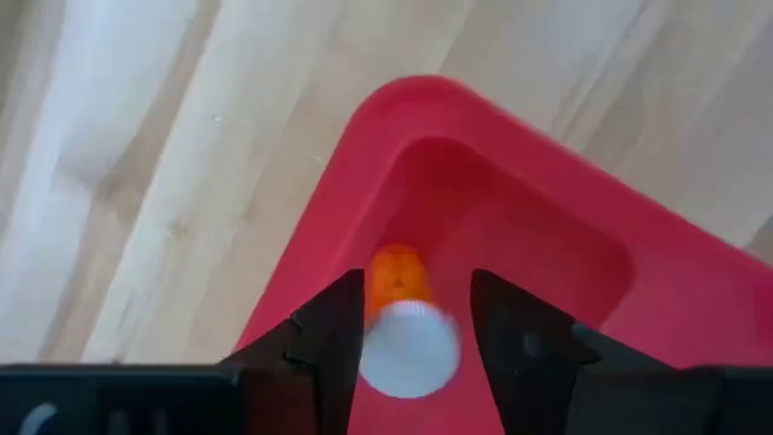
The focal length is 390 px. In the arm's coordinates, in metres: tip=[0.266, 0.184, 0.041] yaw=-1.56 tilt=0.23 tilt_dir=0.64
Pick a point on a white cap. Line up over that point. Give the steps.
White cap: pixel (411, 352)
Where the gripper would land: (425, 289)
Gap right in the image ≈ -0.003 m
Gap up in the image ≈ -0.011 m
Image right, in the arm's axes = (cos(yaw), sin(yaw)) = (cos(-1.56), sin(-1.56)) = (0.011, -1.000)
Image up, in the arm's axes = (-sin(yaw), cos(yaw)) = (1.000, 0.011)
Move = gap right × image right + gap up × image up = -0.003 × (0.011, -1.000) + (-0.011) × (1.000, 0.011) = (-0.011, 0.003) m
Goal = tip + move = (0.266, 0.184) + (-0.011, 0.003) = (0.255, 0.187) m
Length of the move = √((-0.011)² + 0.003²) = 0.011 m
Lined up before moving (within 0.02 m)? 0.011 < 0.02, so yes
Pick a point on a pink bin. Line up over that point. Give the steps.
Pink bin: pixel (483, 150)
Where the gripper would land: (425, 289)
Gap right in the image ≈ 0.019 m
Gap up in the image ≈ 0.039 m
Image right, in the arm's axes = (cos(yaw), sin(yaw)) = (cos(-1.56), sin(-1.56)) = (0.011, -1.000)
Image up, in the arm's axes = (-sin(yaw), cos(yaw)) = (1.000, 0.011)
Move = gap right × image right + gap up × image up = 0.019 × (0.011, -1.000) + 0.039 × (1.000, 0.011) = (0.039, -0.019) m
Goal = tip + move = (0.266, 0.184) + (0.039, -0.019) = (0.305, 0.165) m
Length of the move = √(0.039² + (-0.019)²) = 0.043 m
Lined up before moving (within 0.02 m)? 0.043 ≥ 0.02, so no
